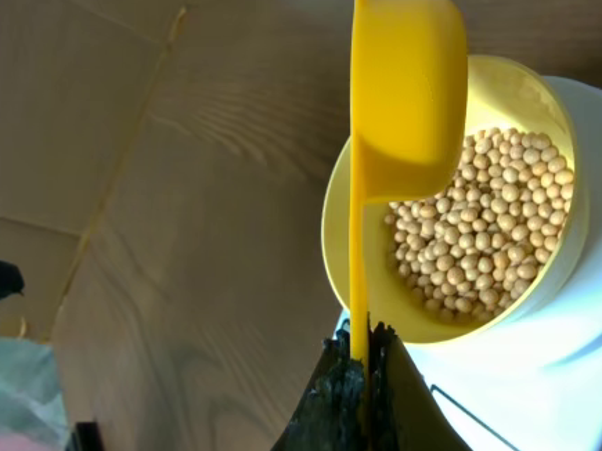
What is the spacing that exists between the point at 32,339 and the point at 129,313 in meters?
0.420

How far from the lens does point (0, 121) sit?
76.6cm

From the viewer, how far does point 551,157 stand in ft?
0.575

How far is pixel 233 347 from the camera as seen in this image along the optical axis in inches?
15.85

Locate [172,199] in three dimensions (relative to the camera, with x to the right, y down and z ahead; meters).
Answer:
(-0.167, -0.034, 0.613)

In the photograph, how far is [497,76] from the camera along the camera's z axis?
168mm

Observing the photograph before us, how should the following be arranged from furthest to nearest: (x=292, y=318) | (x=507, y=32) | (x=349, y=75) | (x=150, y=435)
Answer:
1. (x=150, y=435)
2. (x=349, y=75)
3. (x=292, y=318)
4. (x=507, y=32)

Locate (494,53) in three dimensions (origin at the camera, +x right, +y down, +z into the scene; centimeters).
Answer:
(12.1, -10.8, 26.6)

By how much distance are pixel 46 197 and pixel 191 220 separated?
1.407 feet

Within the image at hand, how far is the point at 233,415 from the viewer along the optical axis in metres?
0.376

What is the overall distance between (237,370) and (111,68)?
647mm

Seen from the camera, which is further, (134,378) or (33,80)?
(33,80)

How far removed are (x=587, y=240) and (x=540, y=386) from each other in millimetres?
63

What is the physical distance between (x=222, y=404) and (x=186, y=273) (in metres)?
0.170

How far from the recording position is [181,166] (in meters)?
0.622

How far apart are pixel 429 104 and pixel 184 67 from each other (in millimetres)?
712

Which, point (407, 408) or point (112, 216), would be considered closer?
point (407, 408)

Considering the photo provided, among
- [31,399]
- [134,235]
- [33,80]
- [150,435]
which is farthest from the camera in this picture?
[31,399]

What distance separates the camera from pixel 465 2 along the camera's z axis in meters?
0.298

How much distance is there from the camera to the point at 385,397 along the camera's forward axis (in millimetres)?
68

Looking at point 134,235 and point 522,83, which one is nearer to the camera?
point 522,83

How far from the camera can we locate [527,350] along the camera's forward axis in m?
0.172

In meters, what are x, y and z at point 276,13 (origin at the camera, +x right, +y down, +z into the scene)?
(-0.029, -0.255, 0.537)
